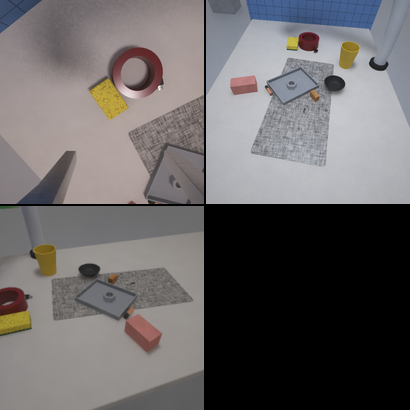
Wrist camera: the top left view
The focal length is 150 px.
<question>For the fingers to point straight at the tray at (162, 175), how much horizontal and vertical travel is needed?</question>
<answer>16 centimetres right and 23 centimetres down</answer>
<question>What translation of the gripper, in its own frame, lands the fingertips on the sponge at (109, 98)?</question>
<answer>0 centimetres left, 0 centimetres up and 25 centimetres forward</answer>
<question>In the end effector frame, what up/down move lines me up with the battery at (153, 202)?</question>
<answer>31 centimetres down</answer>
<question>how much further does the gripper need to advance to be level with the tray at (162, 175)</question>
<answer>29 centimetres</answer>
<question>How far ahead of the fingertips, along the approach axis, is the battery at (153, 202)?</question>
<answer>28 centimetres</answer>
